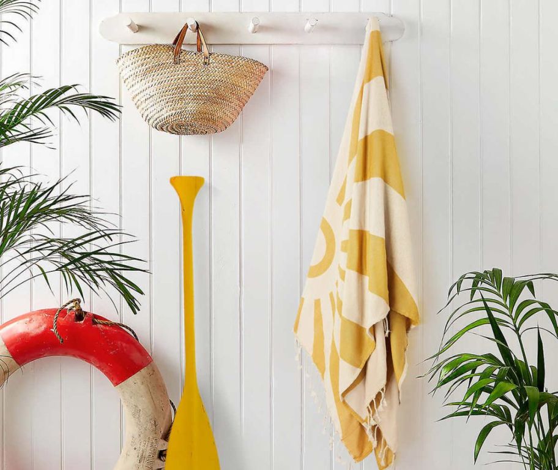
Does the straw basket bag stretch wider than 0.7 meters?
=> No.
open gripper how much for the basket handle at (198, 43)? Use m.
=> Approx. 0.12 meters.
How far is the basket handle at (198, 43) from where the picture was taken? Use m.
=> Approx. 2.65 meters.
